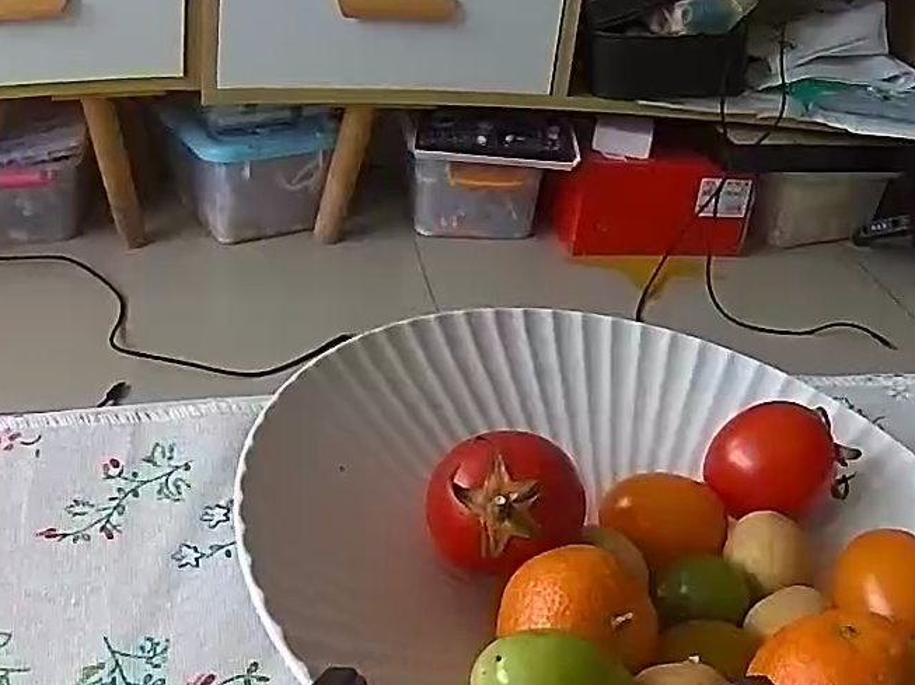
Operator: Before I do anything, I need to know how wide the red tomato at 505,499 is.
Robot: 1.5 in
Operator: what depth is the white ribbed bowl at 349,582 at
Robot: 9.1 in
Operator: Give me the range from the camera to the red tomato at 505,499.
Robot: 9.3 in
